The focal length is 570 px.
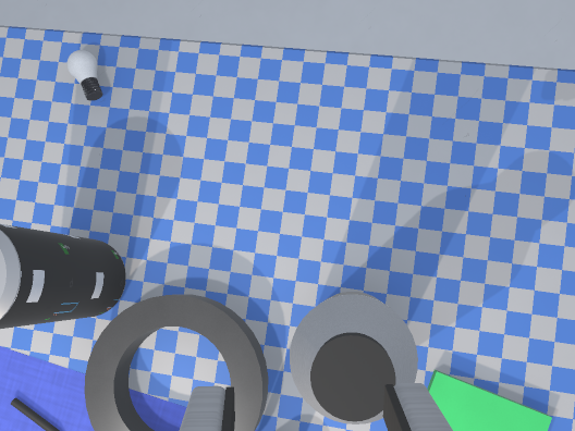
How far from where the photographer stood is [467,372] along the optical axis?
35.7 centimetres

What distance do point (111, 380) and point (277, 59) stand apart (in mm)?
239

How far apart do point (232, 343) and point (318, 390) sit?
0.156 m

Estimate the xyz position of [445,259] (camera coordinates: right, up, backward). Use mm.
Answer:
(101, -28, -366)

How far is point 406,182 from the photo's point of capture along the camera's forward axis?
0.375 metres

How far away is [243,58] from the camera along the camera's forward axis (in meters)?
0.397

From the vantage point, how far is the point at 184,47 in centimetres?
40.3

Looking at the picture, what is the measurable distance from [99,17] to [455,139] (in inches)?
48.20

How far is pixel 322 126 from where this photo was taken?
15.17 inches

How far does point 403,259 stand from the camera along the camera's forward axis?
369mm

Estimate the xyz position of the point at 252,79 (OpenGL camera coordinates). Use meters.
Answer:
(-0.024, 0.093, -0.395)

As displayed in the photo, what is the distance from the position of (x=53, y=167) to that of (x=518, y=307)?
32.6 cm

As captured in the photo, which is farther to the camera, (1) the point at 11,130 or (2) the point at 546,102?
(1) the point at 11,130

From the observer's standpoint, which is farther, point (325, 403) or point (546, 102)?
point (546, 102)

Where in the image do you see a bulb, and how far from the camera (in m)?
(85,73), 0.391 m

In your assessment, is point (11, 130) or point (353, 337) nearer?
point (353, 337)

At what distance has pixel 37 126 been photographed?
40.9cm

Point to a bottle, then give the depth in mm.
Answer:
(351,357), 203 mm

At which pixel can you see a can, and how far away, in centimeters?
(15, 276), 25.9 centimeters

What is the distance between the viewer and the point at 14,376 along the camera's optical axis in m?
0.389
